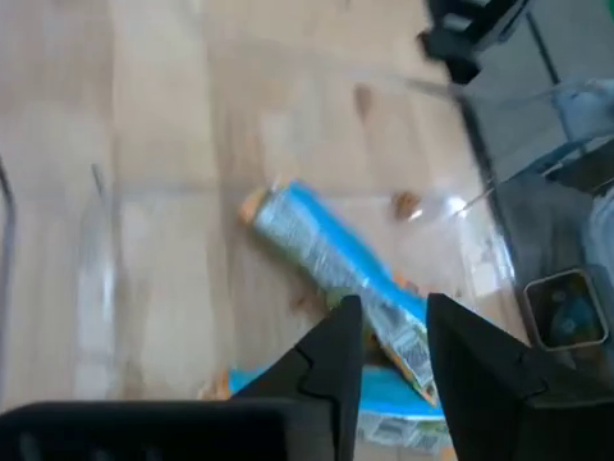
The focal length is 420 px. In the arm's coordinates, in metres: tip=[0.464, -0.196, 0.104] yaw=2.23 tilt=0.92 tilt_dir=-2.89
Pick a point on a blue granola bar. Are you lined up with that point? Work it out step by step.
Blue granola bar: pixel (330, 261)
Where the gripper would land, going straight down: (275, 364)
Error right in the picture ≈ 0.012 m
Error up in the picture ≈ 0.041 m
Picture right, in the arm's axes = (cos(yaw), sin(yaw)) = (cos(2.23), sin(2.23)) = (-0.612, 0.790)
Picture up, in the arm's axes = (-sin(yaw), cos(yaw)) = (-0.790, -0.612)
Move = error right × picture right + error up × picture up = 0.012 × (-0.612, 0.790) + 0.041 × (-0.790, -0.612) = (-0.040, -0.016) m
Target = tip + move = (0.464, -0.196) + (-0.040, -0.016) = (0.424, -0.212) m
Length of the move = √((-0.040)² + (-0.016)²) = 0.043 m
Lined up (within 0.02 m)? 0.043 ≥ 0.02, so no
